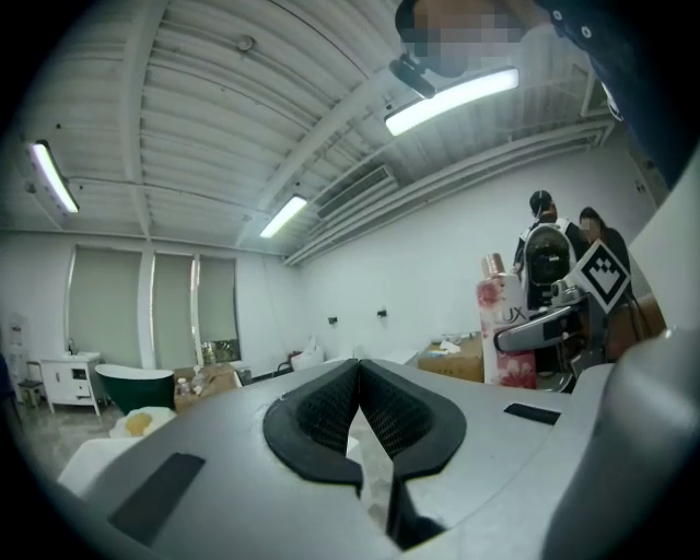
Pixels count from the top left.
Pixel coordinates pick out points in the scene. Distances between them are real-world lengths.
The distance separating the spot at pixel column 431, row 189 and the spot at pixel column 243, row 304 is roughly 3.71 m.
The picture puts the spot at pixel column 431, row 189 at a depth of 1.79 m.
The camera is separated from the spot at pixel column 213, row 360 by 2.28 m.
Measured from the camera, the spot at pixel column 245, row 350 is 2.70 m away.
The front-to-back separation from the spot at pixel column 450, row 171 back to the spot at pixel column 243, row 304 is 1.35 m.
